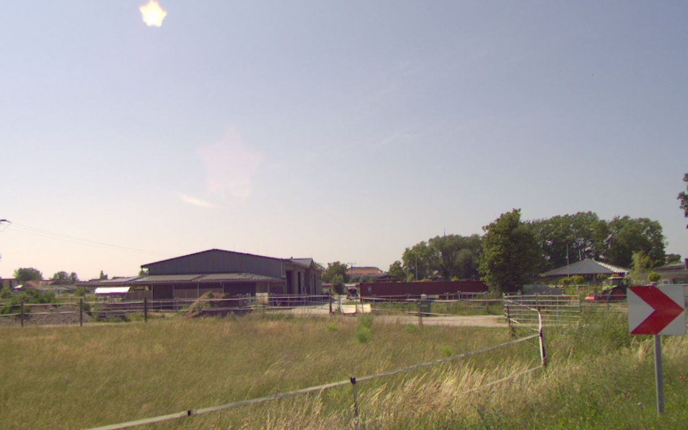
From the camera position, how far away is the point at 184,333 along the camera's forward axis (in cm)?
2843

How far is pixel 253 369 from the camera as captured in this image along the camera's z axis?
16.7m

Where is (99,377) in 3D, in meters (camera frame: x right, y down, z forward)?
(-6.48, 4.15, 15.41)

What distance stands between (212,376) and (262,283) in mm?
50945

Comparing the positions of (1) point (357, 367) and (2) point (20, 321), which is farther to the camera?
(2) point (20, 321)

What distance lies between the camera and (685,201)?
6637 cm

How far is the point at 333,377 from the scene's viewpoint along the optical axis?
15177 mm

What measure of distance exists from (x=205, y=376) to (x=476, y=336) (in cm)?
1128

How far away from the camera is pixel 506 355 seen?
1570 cm

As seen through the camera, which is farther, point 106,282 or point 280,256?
point 280,256

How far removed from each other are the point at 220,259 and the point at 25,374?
2240 inches

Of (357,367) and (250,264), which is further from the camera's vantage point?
(250,264)

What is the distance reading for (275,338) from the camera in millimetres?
24889

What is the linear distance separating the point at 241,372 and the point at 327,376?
2.54 m

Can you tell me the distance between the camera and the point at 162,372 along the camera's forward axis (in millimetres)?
16470

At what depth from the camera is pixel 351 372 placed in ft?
51.0

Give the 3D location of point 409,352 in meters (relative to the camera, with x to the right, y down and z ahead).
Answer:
(1.94, 4.02, 18.96)

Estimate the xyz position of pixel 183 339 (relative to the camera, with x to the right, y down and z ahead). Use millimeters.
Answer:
(-6690, 5002, 24830)

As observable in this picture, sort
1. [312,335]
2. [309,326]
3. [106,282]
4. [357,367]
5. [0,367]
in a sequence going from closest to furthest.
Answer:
[357,367] → [0,367] → [312,335] → [309,326] → [106,282]

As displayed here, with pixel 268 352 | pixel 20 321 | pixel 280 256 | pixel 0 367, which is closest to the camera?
pixel 0 367

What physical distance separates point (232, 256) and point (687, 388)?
66.0m

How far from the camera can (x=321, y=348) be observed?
19.8 m

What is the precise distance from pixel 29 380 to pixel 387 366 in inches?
357
